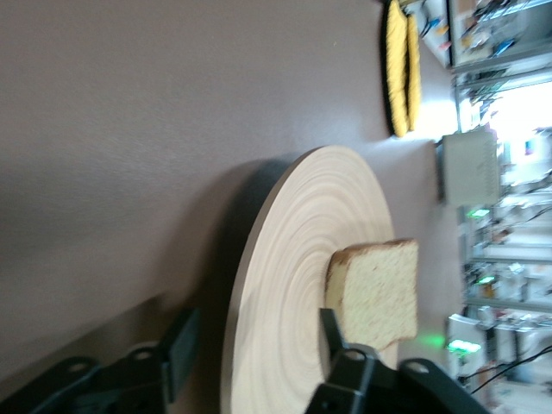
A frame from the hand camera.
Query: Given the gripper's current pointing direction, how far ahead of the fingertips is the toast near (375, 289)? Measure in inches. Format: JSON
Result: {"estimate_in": 6.8}
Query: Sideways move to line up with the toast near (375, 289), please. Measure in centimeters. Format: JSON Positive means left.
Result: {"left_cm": -10.9}
